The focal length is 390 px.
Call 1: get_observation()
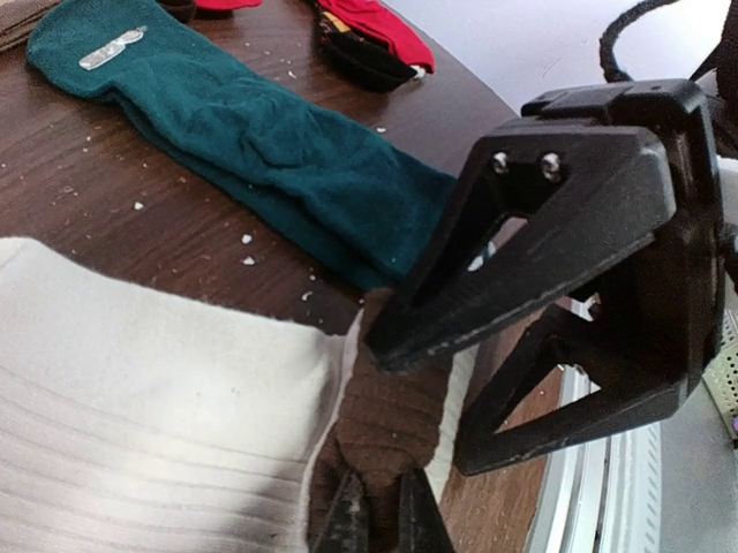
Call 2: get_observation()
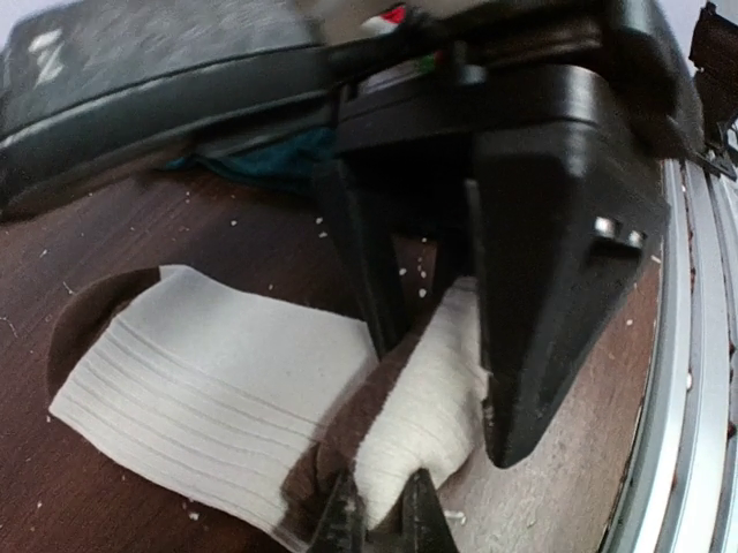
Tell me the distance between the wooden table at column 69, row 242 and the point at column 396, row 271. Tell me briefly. ~181mm
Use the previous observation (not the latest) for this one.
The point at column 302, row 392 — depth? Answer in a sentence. I'd say 109mm.
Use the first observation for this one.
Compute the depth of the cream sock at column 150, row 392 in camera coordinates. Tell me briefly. Roughly 87mm from the viewpoint.
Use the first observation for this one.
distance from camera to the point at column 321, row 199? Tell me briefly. Roughly 145mm.
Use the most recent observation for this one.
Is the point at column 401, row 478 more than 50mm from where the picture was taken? Yes
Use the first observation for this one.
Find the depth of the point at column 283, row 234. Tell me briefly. Looks like 143mm.
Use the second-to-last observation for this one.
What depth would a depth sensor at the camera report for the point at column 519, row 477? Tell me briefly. 149mm, roughly.
